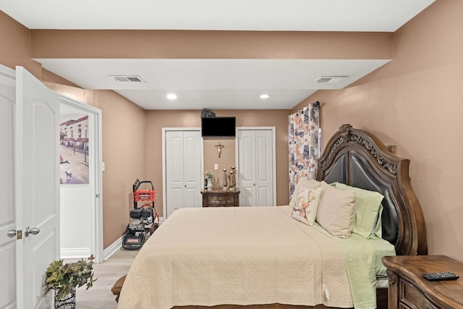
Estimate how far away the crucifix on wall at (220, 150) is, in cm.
532.8
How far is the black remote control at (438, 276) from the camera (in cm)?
135.3
